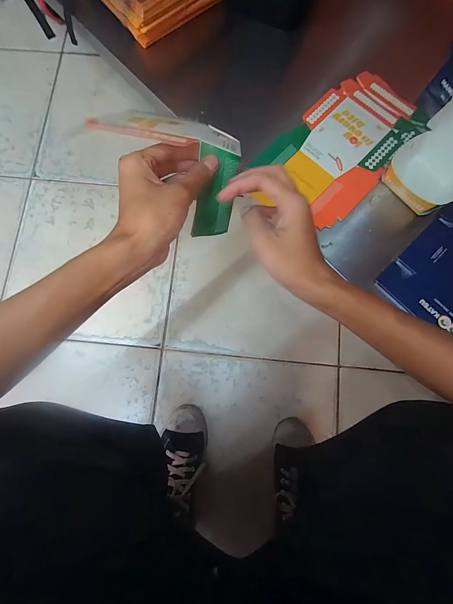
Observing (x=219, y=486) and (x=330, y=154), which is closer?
(x=330, y=154)

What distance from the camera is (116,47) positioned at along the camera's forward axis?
2.183 ft

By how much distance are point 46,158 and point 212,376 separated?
0.70 m

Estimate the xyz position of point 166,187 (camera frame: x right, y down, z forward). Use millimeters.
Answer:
(-55, -105, 247)

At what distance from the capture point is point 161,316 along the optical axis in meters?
0.63

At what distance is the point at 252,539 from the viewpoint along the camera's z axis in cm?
71.2

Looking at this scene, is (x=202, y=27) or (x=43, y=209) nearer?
(x=202, y=27)

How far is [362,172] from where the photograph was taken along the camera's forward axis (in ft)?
1.61

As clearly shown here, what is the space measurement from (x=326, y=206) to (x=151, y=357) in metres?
0.48

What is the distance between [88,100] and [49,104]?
10.1 cm

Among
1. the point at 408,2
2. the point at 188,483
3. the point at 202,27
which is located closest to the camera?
the point at 188,483

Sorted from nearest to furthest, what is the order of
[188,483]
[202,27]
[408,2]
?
1. [188,483]
2. [202,27]
3. [408,2]

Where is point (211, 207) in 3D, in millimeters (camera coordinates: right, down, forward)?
(-17, -111, 316)

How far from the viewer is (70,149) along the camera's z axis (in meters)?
0.69

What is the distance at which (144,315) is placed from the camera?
0.63 m

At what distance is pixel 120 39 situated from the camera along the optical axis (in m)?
0.66

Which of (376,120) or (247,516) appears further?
(247,516)

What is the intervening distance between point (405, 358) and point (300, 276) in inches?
5.06

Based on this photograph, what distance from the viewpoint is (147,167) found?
254 millimetres

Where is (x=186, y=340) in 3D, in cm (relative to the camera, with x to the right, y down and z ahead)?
(-9.3, 9.0, 62.2)

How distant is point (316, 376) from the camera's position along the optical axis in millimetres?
609

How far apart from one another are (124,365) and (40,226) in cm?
40.5

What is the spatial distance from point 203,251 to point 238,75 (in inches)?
16.62
